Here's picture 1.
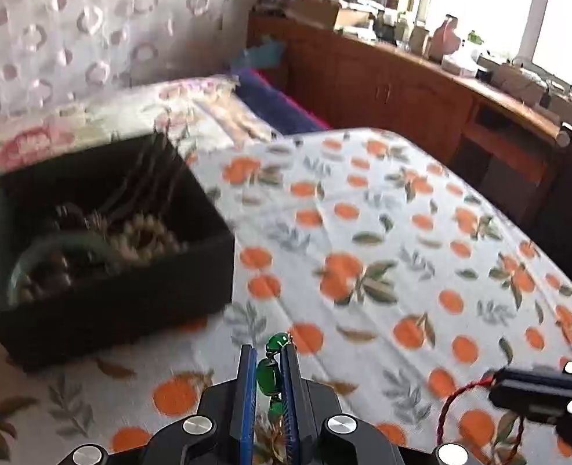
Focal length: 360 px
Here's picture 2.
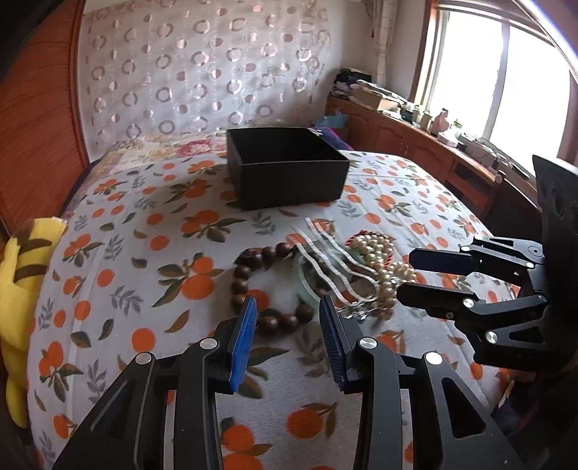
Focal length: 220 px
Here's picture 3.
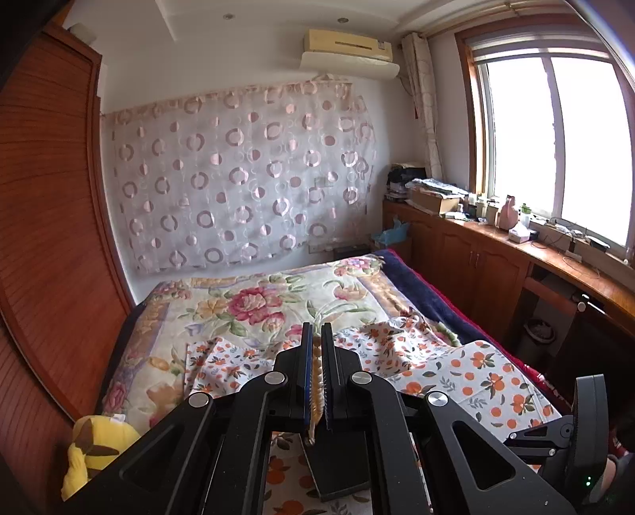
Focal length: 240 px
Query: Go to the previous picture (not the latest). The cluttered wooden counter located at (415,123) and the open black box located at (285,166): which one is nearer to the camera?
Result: open black box
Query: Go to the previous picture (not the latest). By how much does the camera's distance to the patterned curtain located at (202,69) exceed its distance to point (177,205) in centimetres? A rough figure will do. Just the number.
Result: 111
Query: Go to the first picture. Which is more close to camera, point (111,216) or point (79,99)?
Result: point (111,216)
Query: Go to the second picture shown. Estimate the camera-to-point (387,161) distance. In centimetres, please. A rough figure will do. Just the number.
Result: 42
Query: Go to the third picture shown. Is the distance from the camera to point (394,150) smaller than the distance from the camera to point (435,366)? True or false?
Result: False.
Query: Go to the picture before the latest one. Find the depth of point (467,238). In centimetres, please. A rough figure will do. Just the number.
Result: 27
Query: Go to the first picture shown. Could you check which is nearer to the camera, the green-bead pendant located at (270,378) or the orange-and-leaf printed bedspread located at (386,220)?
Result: green-bead pendant
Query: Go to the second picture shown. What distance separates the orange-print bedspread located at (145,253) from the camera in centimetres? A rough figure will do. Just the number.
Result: 18
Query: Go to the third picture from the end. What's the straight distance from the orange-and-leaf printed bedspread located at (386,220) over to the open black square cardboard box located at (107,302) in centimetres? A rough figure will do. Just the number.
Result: 23
